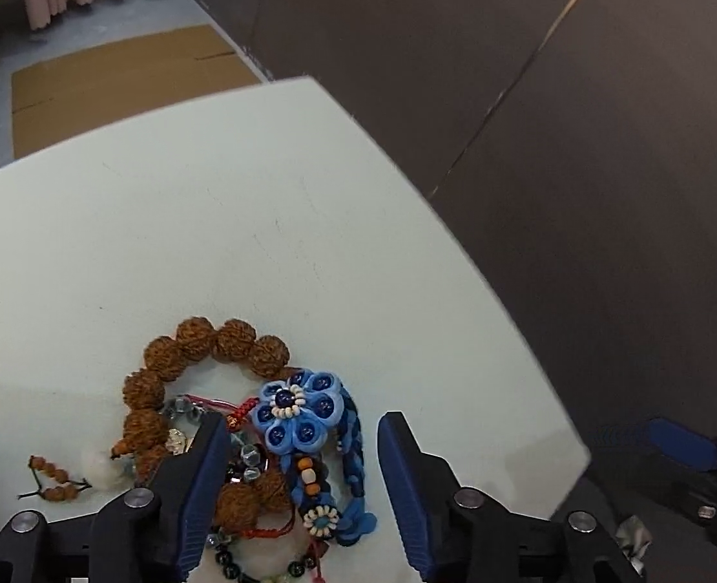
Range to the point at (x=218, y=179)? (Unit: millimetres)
It's 223 millimetres away.

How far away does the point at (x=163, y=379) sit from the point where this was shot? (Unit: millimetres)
Roughly 152 millimetres.

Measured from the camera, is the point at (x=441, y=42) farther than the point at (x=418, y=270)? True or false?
true

